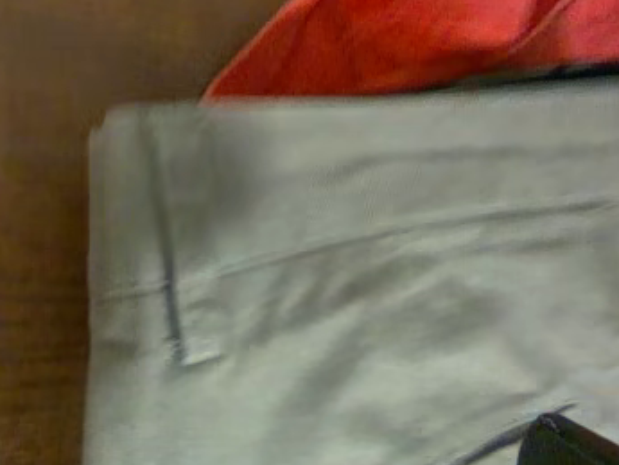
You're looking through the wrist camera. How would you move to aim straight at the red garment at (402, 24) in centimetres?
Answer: right 5.8; up 5.0
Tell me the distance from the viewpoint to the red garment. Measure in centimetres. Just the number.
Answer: 21.6
